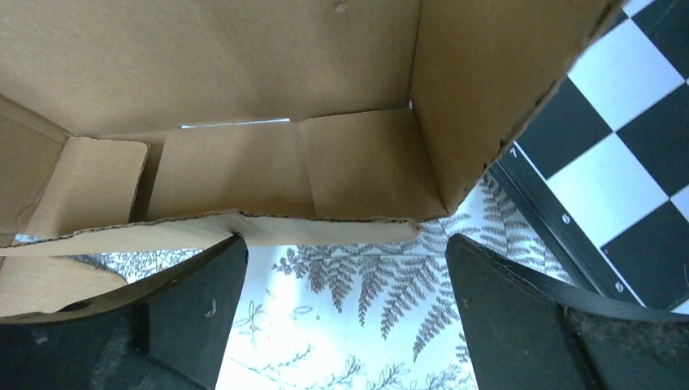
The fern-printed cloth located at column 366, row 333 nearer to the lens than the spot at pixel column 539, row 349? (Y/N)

N

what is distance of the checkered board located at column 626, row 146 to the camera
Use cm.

Approx. 14.7 cm

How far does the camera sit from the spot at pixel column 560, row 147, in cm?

Approx. 15.0 cm

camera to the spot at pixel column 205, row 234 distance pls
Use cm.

Approx. 14.8 cm

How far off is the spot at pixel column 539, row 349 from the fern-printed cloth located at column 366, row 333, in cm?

Approx. 10.7 cm

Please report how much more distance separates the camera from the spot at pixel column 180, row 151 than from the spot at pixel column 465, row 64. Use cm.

Approx. 8.4 cm

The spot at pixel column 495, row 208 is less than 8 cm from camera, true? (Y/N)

N

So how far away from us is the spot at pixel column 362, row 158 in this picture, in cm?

Approx. 16.9 cm

